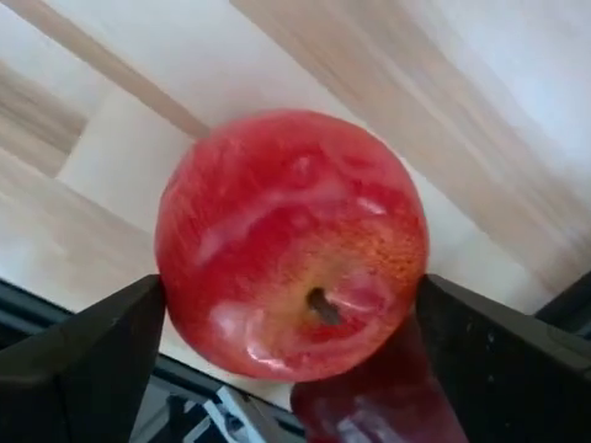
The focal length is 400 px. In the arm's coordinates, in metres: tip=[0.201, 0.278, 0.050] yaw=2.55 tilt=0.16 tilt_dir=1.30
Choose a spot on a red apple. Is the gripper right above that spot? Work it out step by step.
Red apple: at (293, 246)
Going straight down, the gripper lands at: (290, 291)
Error right in the image ≈ -0.002 m
Error up in the image ≈ 0.021 m
Image right, in the arm's axes = (cos(yaw), sin(yaw)) = (cos(2.55), sin(2.55)) = (-0.830, 0.558)
Image up, in the arm's axes = (-sin(yaw), cos(yaw)) = (-0.558, -0.830)
Move = error right · image right + error up · image up = -0.002 · (-0.830, 0.558) + 0.021 · (-0.558, -0.830) = (-0.010, -0.019) m
Goal = tip + move = (0.201, 0.278) + (-0.010, -0.019) = (0.191, 0.259) m
Distance to move = √((-0.010)² + (-0.019)²) = 0.021 m
Lined up (within 0.02 m)? 0.021 ≥ 0.02, so no
